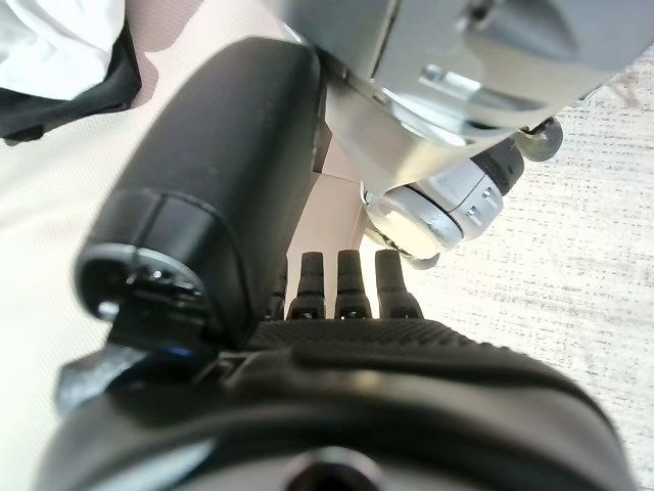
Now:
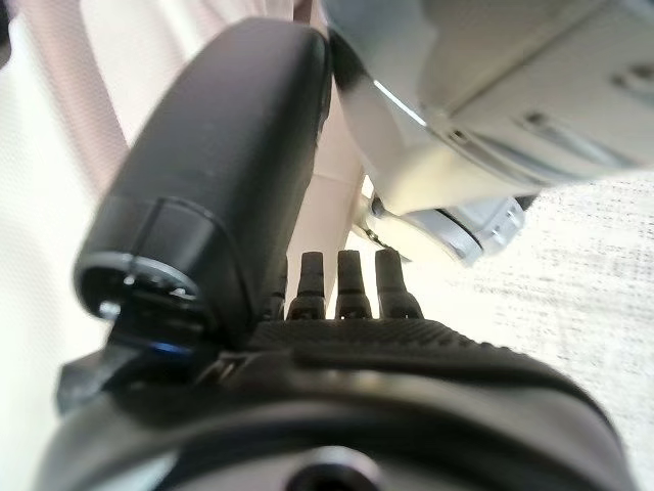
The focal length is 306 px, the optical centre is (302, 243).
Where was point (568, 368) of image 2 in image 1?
[598, 384]
